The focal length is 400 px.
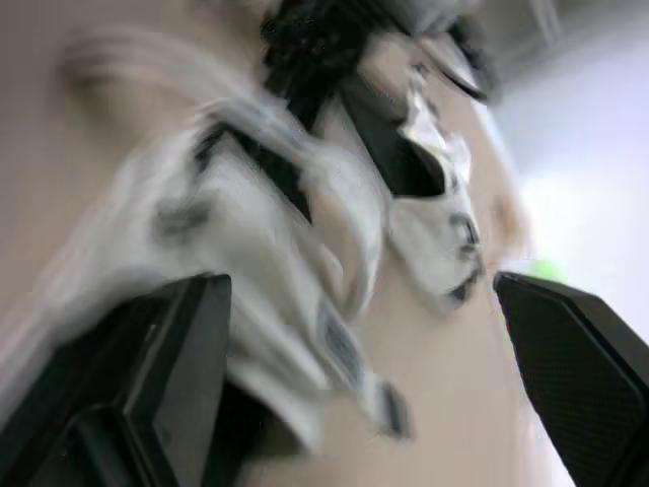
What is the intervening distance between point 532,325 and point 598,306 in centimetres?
1.4

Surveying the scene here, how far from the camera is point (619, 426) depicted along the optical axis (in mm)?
61

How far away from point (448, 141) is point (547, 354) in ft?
1.273

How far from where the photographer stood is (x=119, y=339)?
6.6cm

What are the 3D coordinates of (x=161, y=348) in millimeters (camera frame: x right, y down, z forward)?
(-26, 16, 62)

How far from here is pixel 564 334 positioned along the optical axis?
7.4 cm

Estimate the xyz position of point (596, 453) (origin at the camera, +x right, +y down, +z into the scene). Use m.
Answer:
(0.046, 0.035, 0.066)

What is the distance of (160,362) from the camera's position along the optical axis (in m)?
0.060

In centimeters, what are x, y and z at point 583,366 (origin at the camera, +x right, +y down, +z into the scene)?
(4.5, 2.1, 6.8)

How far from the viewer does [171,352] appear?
0.206 ft

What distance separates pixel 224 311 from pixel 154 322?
30 millimetres

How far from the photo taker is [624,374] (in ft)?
0.197

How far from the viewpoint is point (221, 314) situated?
9.2cm

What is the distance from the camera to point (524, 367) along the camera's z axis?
92 mm

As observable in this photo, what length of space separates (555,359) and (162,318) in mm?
75

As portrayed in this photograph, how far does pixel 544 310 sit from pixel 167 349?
0.238ft

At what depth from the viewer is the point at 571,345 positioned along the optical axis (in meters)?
0.071
